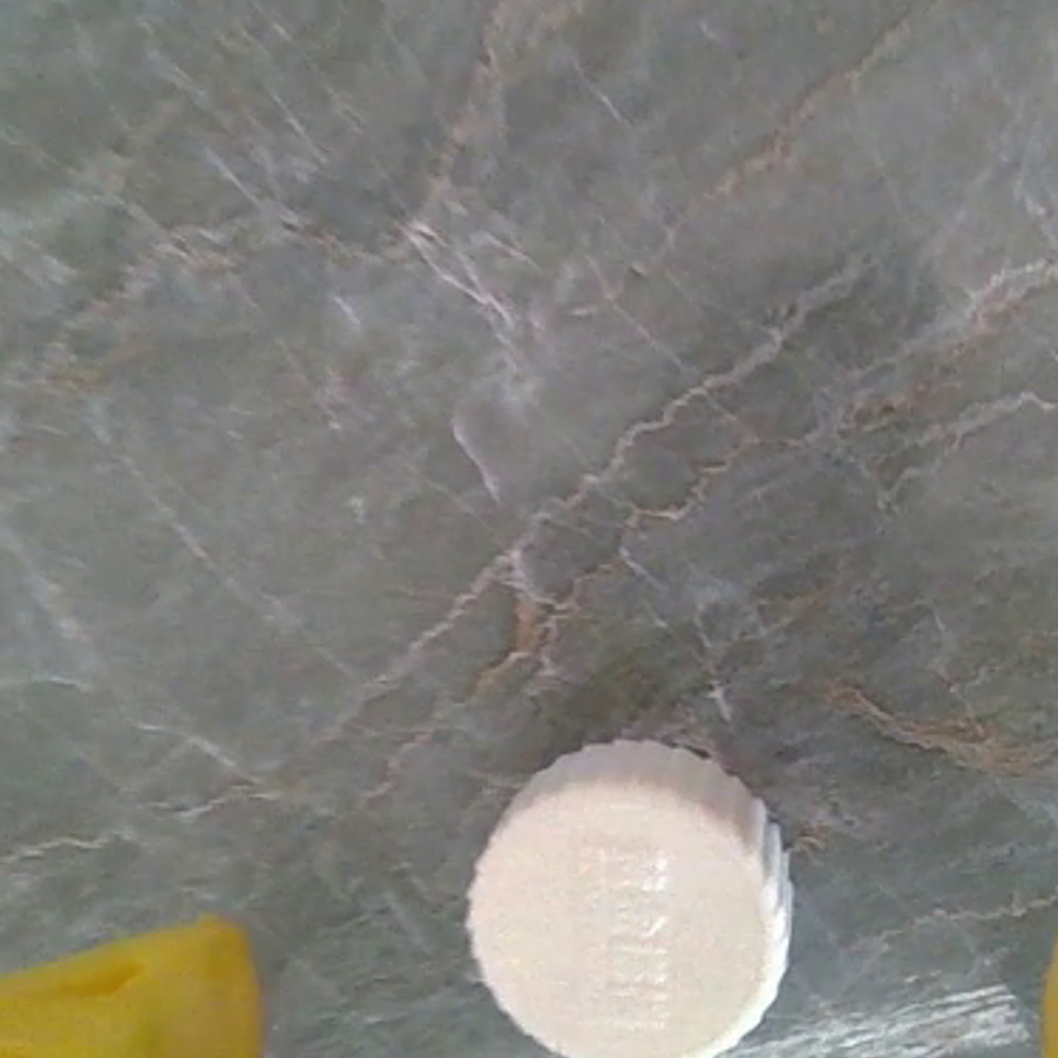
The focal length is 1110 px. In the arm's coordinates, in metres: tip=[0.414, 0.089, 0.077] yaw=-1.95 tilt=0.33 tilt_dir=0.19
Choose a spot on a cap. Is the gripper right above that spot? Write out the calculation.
Cap: at (631, 903)
Where the gripper would land: (720, 774)
Error right in the picture ≈ -0.010 m
Error up in the picture ≈ -0.016 m
Picture right, in the arm's axes = (cos(yaw), sin(yaw)) = (cos(-1.95), sin(-1.95)) = (-0.370, -0.929)
Picture up, in the arm's axes = (-sin(yaw), cos(yaw)) = (0.929, -0.370)
Move = error right × picture right + error up × picture up = -0.010 × (-0.370, -0.929) + (-0.016) × (0.929, -0.370) = (-0.011, 0.015) m
Goal = tip + move = (0.414, 0.089) + (-0.011, 0.015) = (0.403, 0.104) m
Distance to move = √((-0.011)² + 0.015²) = 0.019 m
Lined up (within 0.02 m)? 0.019 < 0.02, so yes
